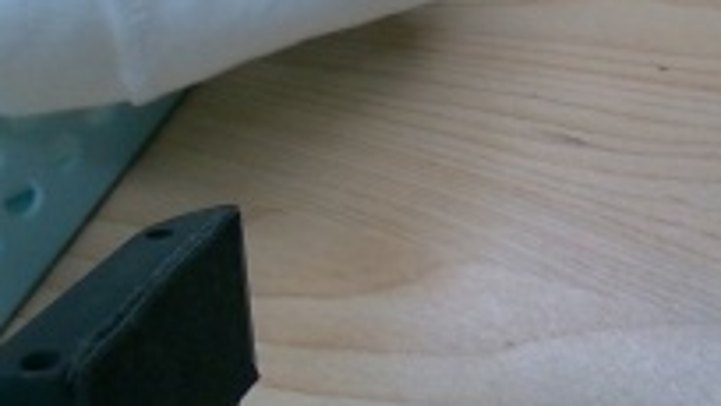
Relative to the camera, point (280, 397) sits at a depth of 17.7 cm.
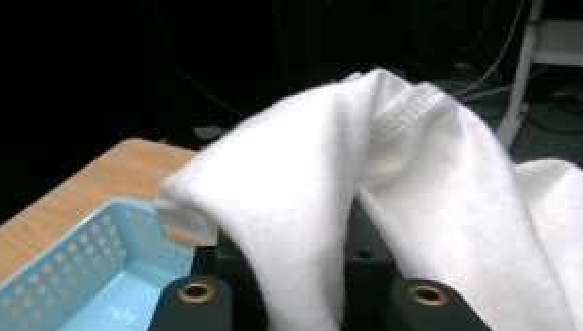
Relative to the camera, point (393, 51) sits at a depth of 201.3 cm.
